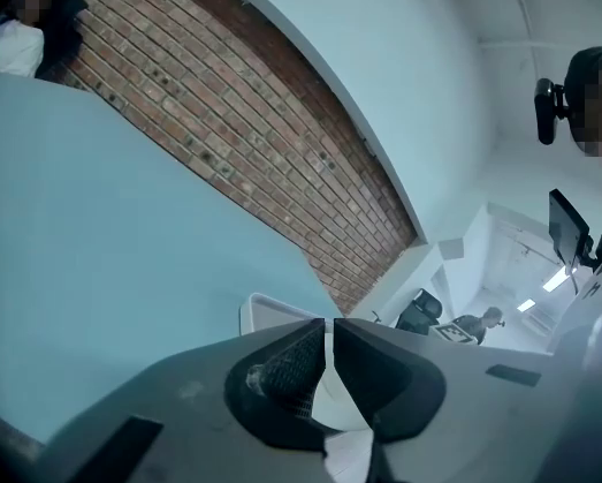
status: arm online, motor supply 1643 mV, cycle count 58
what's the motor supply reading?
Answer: 1643 mV
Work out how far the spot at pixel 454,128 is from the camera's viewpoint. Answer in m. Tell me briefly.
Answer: The distance between the lens and the spot at pixel 454,128 is 0.810 m.
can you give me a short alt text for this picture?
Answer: a tilted wide-angle view past dark gripper fingers toward a pale blue surface, with an indoor room behind it.
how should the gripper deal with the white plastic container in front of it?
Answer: close gently on its rim and keep it level in case there's something inside.
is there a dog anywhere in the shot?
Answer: no, no dog in view
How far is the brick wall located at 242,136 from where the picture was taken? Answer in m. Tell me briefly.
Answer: The estimated depth of the brick wall located at 242,136 from the camera is 0.643 m.
